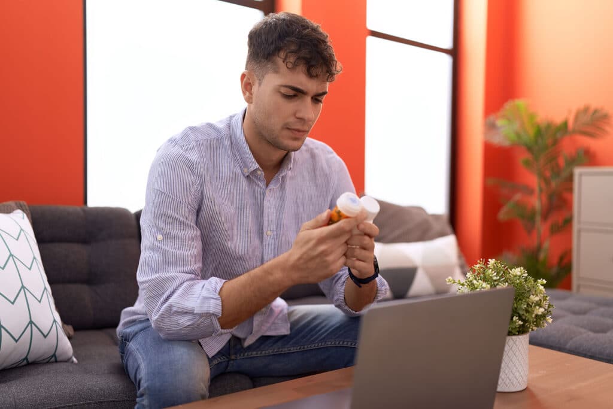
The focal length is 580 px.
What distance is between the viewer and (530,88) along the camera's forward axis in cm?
456

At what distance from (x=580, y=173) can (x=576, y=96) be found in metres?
0.81

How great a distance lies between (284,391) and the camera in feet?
3.86

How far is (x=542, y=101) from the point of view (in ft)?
14.7

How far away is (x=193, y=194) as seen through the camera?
1452 millimetres

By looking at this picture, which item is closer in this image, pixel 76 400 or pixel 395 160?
pixel 76 400

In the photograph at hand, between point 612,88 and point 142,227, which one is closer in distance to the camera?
point 142,227

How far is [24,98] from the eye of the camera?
237 centimetres

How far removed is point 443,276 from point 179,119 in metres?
1.58

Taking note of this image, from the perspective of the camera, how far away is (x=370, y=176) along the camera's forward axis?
408 cm

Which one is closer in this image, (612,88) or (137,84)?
(137,84)

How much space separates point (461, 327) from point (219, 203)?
2.75ft

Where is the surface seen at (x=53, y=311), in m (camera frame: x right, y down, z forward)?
(-0.73, 0.31, 1.68)

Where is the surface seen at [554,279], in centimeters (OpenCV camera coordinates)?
(175, 53, 407)

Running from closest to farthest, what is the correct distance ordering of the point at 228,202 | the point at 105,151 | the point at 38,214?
the point at 228,202, the point at 38,214, the point at 105,151

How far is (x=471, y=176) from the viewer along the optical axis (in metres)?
4.54

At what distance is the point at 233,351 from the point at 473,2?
3890 mm

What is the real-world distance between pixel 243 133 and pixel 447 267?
155 cm

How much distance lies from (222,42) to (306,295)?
1.56 metres

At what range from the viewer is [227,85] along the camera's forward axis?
3262mm

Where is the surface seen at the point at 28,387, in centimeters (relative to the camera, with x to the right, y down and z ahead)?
(-67, 44, 139)

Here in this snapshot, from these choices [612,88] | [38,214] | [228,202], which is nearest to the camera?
[228,202]

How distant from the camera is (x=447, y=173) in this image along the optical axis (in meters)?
4.62
